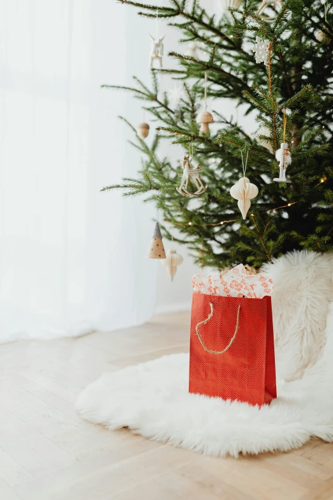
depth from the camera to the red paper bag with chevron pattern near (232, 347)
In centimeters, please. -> 159.4 cm.
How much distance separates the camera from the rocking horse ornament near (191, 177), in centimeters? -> 176.3 cm.
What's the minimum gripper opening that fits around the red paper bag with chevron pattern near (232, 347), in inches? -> 7.1 in.
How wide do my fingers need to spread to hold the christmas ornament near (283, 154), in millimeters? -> 33 mm.
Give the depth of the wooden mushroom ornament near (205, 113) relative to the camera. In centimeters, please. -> 179.2 cm.
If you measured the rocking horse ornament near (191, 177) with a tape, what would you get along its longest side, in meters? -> 0.099 m.
